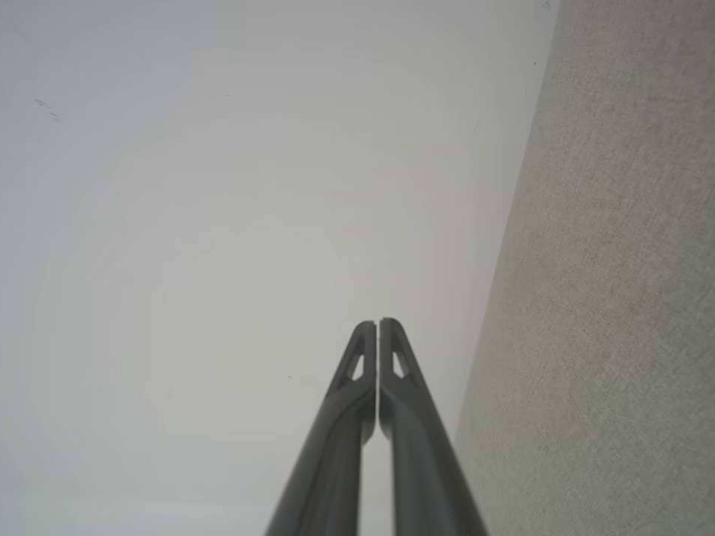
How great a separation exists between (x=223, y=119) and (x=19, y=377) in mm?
573

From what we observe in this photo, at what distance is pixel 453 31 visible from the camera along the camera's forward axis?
468 mm

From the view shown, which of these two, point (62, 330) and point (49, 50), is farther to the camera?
point (62, 330)

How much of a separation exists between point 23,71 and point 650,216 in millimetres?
689

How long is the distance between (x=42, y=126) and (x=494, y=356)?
655mm

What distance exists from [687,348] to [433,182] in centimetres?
40.3

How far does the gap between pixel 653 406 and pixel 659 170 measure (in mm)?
116

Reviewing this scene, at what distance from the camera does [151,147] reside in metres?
0.51

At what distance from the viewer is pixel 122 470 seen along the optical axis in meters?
0.70

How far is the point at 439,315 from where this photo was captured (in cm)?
59.9

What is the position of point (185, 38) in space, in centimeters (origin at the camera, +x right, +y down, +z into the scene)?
(-21.8, -29.1, 46.3)

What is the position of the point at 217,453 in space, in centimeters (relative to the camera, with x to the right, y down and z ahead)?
(-26.2, 34.9, 69.2)

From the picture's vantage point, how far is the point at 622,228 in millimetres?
198

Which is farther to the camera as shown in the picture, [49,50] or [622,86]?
[49,50]

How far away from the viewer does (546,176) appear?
298 millimetres

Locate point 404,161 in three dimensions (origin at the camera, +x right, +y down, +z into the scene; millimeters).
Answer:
(65, -149, 513)

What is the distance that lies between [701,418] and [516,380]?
0.20 m

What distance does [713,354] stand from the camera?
14.1cm

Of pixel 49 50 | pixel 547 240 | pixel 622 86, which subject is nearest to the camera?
pixel 622 86

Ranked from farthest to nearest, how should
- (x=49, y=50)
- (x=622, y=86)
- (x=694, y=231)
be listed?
1. (x=49, y=50)
2. (x=622, y=86)
3. (x=694, y=231)

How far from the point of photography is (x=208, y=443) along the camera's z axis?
0.68 m

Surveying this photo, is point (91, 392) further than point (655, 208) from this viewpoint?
Yes

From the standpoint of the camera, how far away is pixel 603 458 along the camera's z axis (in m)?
0.21
